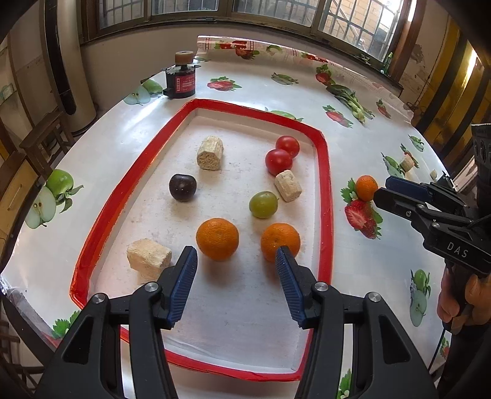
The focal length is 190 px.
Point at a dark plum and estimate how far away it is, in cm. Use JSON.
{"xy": [183, 187], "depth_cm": 17.3}
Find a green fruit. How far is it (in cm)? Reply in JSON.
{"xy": [263, 204], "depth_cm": 17.3}
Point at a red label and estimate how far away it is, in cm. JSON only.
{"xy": [180, 80], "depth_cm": 28.0}
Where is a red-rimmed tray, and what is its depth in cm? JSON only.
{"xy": [325, 184], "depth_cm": 20.0}
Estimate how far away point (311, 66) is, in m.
0.458
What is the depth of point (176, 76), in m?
0.271
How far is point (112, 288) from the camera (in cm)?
13.0
